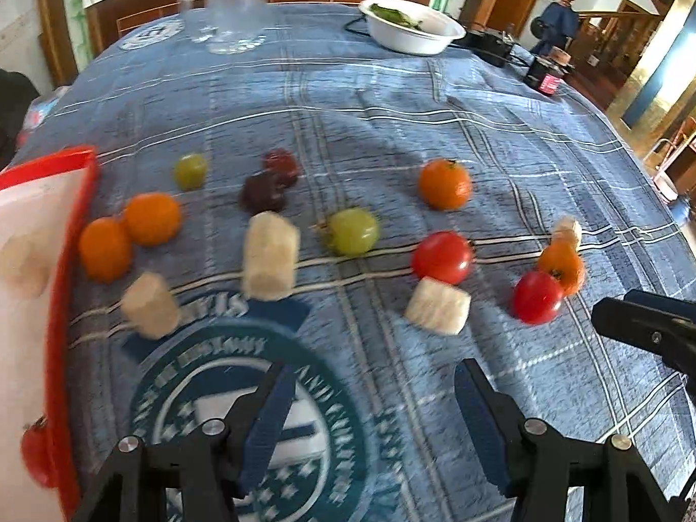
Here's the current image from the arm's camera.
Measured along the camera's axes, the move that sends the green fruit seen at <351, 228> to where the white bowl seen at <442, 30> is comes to 11 cm right, 34 cm up and 18 cm forward.
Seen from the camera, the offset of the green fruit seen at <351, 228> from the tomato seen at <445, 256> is 5 cm left, 1 cm up and 0 cm forward.
